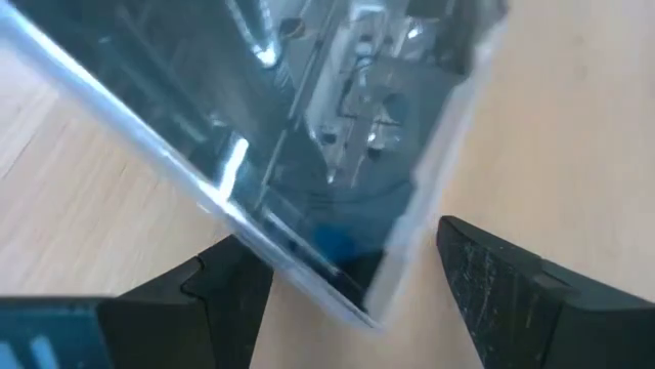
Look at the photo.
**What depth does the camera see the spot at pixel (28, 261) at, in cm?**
Its depth is about 10.6 cm.

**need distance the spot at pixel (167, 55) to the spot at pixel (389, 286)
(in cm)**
Roughly 13.0 cm.

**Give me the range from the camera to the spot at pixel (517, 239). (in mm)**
109 mm or so.

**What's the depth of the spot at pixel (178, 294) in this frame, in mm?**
Depth: 62 mm.

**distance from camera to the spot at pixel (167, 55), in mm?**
Its depth is about 142 mm.

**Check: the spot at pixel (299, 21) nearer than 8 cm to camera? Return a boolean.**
False

